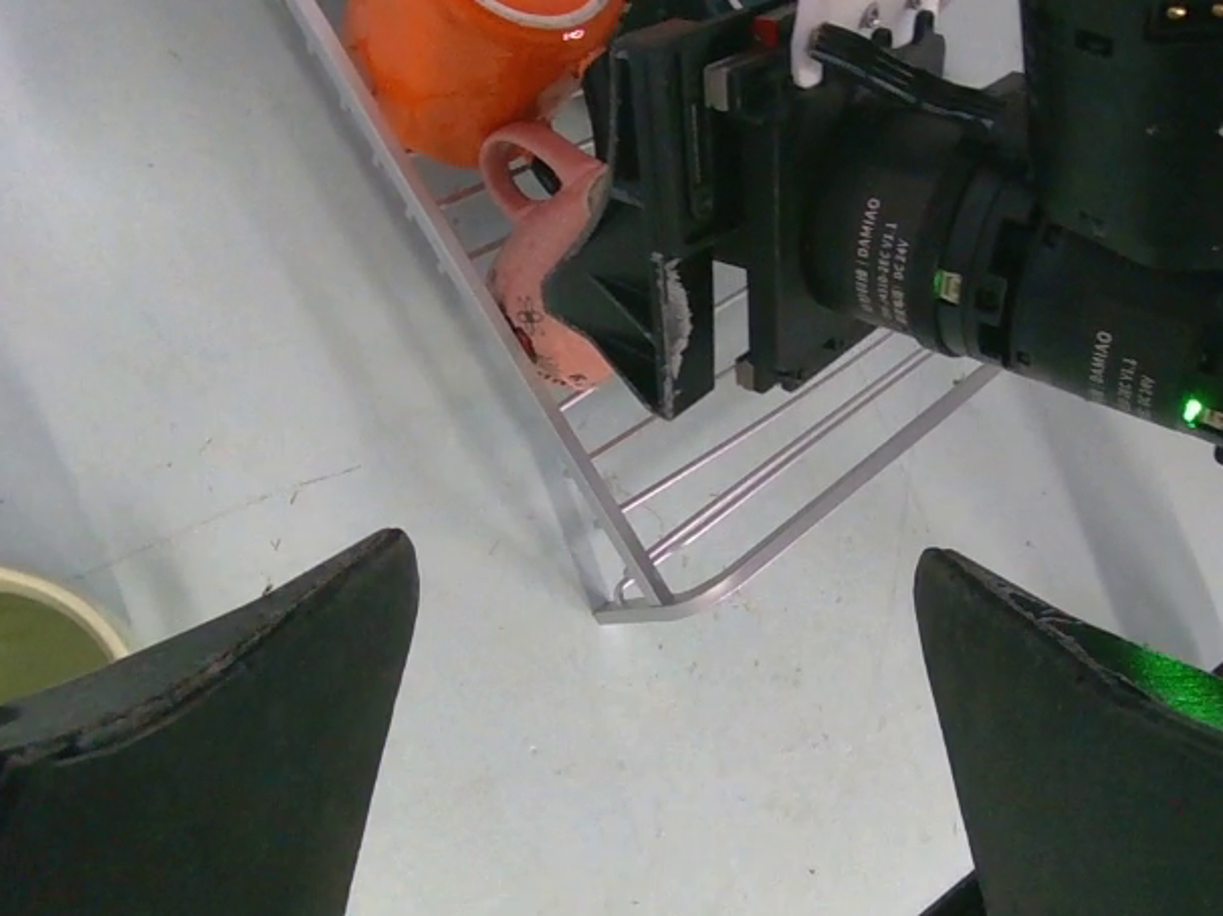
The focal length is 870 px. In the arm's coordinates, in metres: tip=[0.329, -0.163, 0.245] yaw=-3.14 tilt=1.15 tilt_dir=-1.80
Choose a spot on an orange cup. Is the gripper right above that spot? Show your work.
Orange cup: pixel (467, 45)
Where the gripper would land: (408, 614)
Gap right in the picture ≈ -0.014 m (measured in the arm's xy plane; from this camera angle, the point appears right of the landing spot)
Gap up in the picture ≈ 0.180 m
Picture right, in the arm's axes = (cos(yaw), sin(yaw)) = (cos(-3.14), sin(-3.14)) = (-1.000, -0.002)
Picture up, in the arm's axes = (-sin(yaw), cos(yaw)) = (0.002, -1.000)
Move = gap right · picture right + gap up · picture up = -0.014 · (-1.000, -0.002) + 0.180 · (0.002, -1.000) = (0.014, -0.180) m
Goal = tip + move = (0.329, -0.163) + (0.014, -0.180) = (0.343, -0.343) m
Distance to move = √(0.014² + (-0.180)²) = 0.181 m
Lined up (within 0.02 m)? 0.181 ≥ 0.02, so no
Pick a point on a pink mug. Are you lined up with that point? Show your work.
Pink mug: pixel (549, 222)
Where the gripper would land: (408, 614)
Gap right in the picture ≈ 0.021 m
Gap up in the picture ≈ 0.130 m
Picture right, in the arm's axes = (cos(yaw), sin(yaw)) = (cos(-3.14), sin(-3.14)) = (-1.000, -0.002)
Picture up, in the arm's axes = (-sin(yaw), cos(yaw)) = (0.002, -1.000)
Move = gap right · picture right + gap up · picture up = 0.021 · (-1.000, -0.002) + 0.130 · (0.002, -1.000) = (-0.021, -0.130) m
Goal = tip + move = (0.329, -0.163) + (-0.021, -0.130) = (0.308, -0.293) m
Distance to move = √((-0.021)² + (-0.130)²) = 0.132 m
Lined up (within 0.02 m)? 0.132 ≥ 0.02, so no
